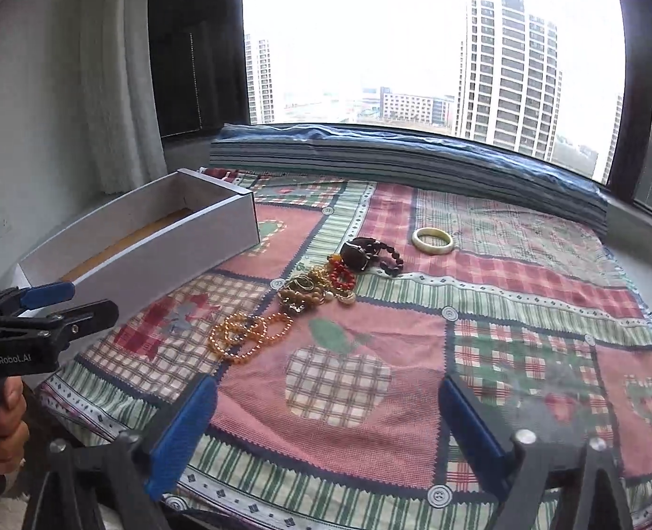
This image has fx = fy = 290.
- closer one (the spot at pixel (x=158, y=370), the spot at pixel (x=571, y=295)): The spot at pixel (x=158, y=370).
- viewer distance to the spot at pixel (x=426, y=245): 48.1 cm.
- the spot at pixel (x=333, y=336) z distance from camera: 34.1 cm.
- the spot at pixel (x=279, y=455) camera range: 21.6 cm.
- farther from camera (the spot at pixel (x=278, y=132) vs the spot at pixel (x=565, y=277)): The spot at pixel (x=278, y=132).
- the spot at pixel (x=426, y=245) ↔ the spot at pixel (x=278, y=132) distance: 57.6 cm.
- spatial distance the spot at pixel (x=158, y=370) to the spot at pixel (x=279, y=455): 18.5 cm.
